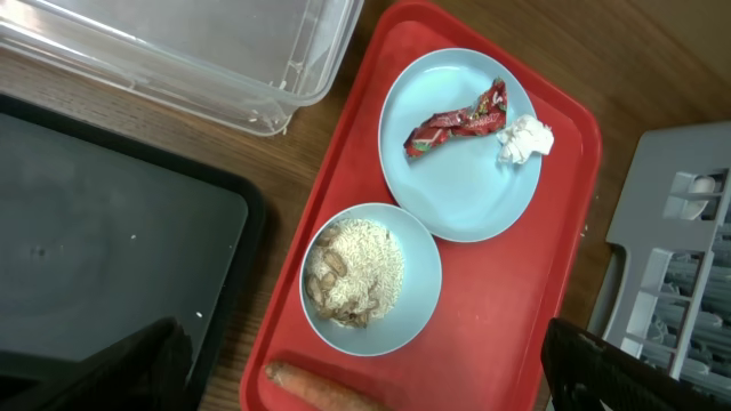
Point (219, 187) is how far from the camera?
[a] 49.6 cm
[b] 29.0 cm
b
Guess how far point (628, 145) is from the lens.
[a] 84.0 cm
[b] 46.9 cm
b
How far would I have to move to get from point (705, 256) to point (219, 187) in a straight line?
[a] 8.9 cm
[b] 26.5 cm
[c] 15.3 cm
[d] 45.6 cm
d
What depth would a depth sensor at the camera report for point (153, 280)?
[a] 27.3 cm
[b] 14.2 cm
a
